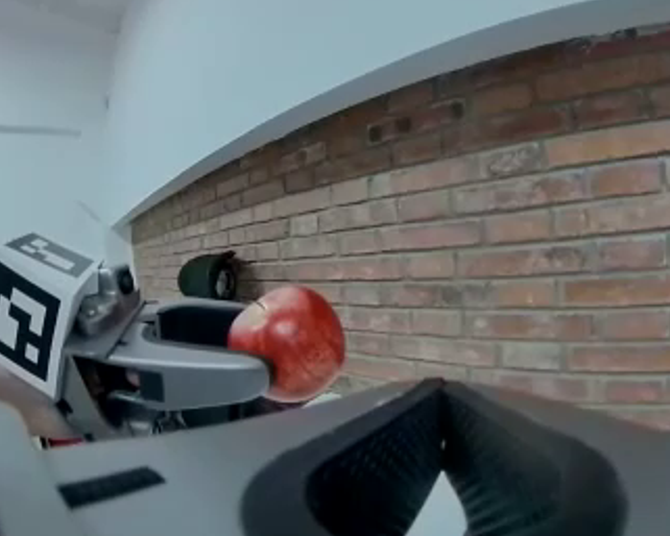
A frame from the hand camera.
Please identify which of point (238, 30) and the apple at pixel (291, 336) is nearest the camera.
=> The apple at pixel (291, 336)
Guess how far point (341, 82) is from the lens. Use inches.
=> ~19.6 in
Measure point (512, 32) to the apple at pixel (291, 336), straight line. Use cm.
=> ~45.1 cm
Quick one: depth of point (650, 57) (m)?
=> ~0.241 m
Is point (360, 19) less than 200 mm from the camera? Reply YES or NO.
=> NO
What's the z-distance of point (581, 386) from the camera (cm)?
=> ~40.5 cm
